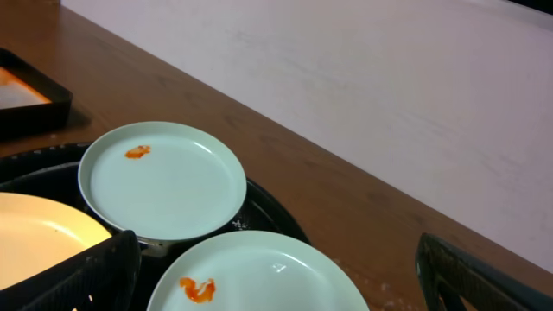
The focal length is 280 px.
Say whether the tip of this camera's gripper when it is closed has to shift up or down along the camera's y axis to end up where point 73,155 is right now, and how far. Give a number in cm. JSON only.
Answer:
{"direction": "up", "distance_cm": 3.4}

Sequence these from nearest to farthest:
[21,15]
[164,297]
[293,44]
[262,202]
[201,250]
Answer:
1. [164,297]
2. [201,250]
3. [262,202]
4. [293,44]
5. [21,15]

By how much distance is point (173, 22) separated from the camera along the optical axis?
0.699 m

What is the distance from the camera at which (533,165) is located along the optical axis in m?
0.492

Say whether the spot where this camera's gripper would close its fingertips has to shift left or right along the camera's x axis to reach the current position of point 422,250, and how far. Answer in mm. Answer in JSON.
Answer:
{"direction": "right", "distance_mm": 50}

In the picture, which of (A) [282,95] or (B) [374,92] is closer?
(B) [374,92]

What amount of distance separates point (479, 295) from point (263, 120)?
0.604 metres

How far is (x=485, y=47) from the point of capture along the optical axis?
46.9 cm

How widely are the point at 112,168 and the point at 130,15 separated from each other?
1.991 feet

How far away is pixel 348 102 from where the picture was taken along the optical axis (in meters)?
0.585

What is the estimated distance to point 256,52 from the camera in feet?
2.071

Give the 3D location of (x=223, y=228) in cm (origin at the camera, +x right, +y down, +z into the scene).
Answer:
(-6.0, 8.8, 33.0)

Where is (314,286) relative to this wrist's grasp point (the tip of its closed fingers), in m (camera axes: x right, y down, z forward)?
(0.041, 0.100, 0.189)

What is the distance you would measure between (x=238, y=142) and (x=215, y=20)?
0.322 m

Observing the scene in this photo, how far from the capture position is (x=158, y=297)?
0.228 metres

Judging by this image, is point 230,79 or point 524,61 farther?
point 230,79

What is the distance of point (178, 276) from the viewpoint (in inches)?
9.89

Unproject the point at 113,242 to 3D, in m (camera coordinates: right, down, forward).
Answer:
(-0.047, 0.026, 0.082)

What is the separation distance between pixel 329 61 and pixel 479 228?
455mm

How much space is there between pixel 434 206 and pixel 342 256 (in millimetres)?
330

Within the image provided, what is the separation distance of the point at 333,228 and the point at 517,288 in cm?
36.1

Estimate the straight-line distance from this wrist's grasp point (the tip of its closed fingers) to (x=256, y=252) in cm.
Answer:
21.9

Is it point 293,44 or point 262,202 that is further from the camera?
point 293,44

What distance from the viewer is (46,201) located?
24.8cm

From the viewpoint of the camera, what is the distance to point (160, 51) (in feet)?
2.445

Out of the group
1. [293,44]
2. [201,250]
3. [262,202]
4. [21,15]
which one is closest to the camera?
[201,250]

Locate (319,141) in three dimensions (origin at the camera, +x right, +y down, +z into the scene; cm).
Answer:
(10.3, -2.9, 64.1)
